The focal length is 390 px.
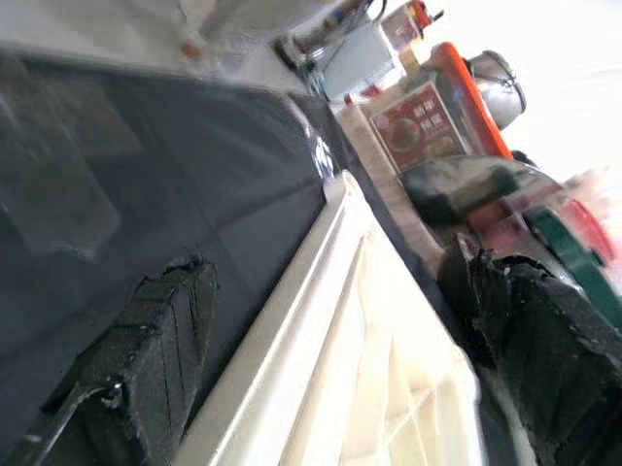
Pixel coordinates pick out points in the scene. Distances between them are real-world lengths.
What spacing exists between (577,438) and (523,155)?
1106 millimetres

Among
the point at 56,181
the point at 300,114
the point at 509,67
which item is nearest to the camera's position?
the point at 56,181

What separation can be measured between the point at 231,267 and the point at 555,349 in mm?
216

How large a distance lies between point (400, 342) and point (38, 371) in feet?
1.07

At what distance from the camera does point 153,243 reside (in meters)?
0.21

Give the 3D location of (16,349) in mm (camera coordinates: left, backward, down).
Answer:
(104, -138, 43)

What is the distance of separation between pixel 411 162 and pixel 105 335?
98.8cm

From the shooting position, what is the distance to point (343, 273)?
0.35 metres

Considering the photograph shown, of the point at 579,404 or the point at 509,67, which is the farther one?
the point at 509,67

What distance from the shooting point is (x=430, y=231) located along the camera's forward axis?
1.03 meters

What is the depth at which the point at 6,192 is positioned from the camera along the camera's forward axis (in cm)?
15.9

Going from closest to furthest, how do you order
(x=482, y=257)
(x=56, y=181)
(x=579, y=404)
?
(x=579, y=404) → (x=482, y=257) → (x=56, y=181)

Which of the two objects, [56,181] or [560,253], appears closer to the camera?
[56,181]

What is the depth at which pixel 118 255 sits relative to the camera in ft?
0.63

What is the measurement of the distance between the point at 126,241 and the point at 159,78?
0.15 m

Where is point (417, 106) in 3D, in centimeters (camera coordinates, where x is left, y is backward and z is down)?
(-25.9, -96.4, -30.3)

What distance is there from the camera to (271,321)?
254mm

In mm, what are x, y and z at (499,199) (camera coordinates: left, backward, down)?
(-476, -999, -76)

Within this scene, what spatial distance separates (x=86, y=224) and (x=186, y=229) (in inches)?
2.53

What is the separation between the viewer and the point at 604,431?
0.204 feet

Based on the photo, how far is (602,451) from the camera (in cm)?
6.3

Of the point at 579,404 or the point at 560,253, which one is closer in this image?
the point at 579,404

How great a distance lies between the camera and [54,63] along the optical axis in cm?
21.3
